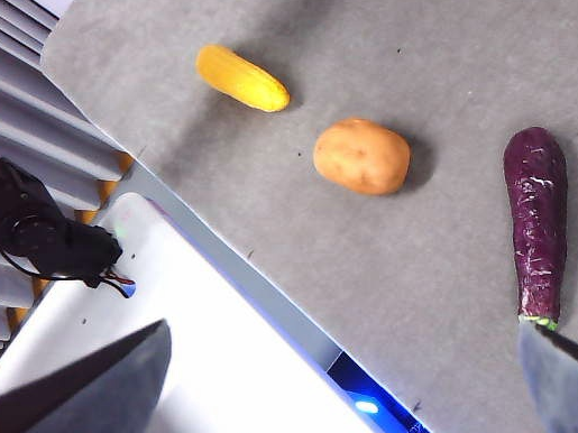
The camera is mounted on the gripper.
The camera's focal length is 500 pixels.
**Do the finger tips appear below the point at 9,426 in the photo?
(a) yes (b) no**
b

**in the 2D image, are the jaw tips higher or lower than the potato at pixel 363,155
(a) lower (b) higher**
a

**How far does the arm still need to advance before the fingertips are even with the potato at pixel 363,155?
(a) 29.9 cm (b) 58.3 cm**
a

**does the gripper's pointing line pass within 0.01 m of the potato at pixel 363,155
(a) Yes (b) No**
b

